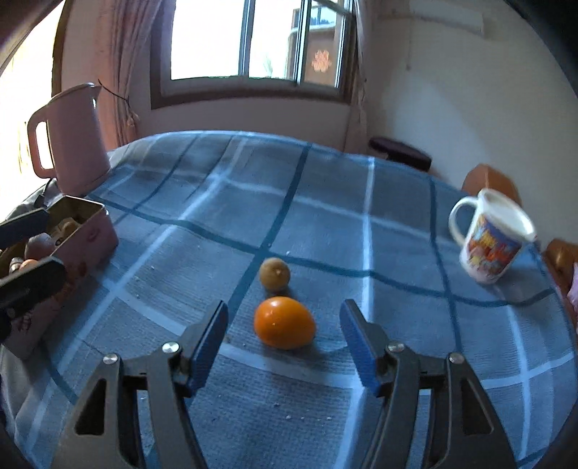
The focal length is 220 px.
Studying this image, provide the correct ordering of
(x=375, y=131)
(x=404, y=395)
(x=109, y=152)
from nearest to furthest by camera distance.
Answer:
(x=404, y=395), (x=109, y=152), (x=375, y=131)

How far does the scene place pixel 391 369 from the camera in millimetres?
64

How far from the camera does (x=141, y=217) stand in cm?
24.7

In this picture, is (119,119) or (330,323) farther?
(119,119)

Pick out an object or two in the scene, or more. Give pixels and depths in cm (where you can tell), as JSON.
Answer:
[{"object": "small brown kiwi", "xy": [275, 273], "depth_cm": 17.1}, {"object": "printed white mug", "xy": [493, 242]}]

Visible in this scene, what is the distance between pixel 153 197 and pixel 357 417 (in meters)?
0.348

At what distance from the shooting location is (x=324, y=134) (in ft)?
6.142

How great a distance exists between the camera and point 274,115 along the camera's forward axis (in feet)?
4.592

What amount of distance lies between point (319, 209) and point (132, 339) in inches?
9.66

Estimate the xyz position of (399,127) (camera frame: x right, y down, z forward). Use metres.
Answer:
(1.250, -1.270, 1.863)

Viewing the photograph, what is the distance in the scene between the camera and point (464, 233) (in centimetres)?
23.9

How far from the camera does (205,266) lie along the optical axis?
19.2 cm

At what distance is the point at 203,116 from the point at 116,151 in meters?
0.824

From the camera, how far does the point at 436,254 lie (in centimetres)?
23.1

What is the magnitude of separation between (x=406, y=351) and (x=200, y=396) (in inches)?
4.68

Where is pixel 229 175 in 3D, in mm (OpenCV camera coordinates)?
(-77, -106, 307)

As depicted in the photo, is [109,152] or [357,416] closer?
[357,416]

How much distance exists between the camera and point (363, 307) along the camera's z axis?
16.3 cm
